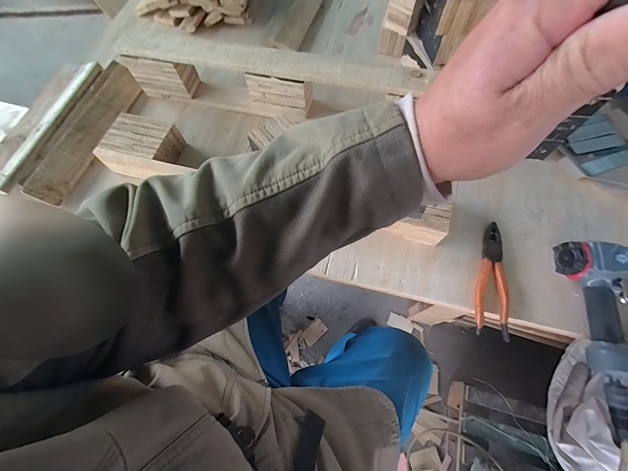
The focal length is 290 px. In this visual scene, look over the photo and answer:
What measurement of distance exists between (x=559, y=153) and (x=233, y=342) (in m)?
0.737

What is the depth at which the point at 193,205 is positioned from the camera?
0.210 meters

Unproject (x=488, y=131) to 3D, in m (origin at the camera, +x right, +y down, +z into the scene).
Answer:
(0.083, -0.049, 0.139)

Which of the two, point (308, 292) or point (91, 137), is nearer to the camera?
point (91, 137)

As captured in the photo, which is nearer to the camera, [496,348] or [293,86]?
[293,86]

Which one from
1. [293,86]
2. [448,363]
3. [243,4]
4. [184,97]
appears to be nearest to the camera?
[293,86]

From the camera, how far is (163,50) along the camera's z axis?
64.2cm

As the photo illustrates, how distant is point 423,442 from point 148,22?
1602mm

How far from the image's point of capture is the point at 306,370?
56.6cm

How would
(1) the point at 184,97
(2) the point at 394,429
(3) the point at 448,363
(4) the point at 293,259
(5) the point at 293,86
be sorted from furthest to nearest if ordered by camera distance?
1. (3) the point at 448,363
2. (1) the point at 184,97
3. (5) the point at 293,86
4. (2) the point at 394,429
5. (4) the point at 293,259

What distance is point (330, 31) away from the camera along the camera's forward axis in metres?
0.821

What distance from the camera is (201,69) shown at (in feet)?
2.557

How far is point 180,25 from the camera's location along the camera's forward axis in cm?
90.0

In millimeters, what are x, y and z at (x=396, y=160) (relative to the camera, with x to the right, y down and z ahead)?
(50, -45, 176)

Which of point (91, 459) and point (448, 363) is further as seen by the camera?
point (448, 363)

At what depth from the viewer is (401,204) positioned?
0.198 meters

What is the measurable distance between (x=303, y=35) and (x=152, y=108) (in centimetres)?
44.9

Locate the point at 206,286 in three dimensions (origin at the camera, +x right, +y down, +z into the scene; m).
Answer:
(-0.084, 0.040, 0.227)

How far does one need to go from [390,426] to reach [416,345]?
0.165 metres

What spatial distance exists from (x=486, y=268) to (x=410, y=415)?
291 mm

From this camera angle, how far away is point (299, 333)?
42.51 inches

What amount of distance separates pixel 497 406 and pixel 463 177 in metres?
0.993

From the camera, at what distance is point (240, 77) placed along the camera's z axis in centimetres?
73.2
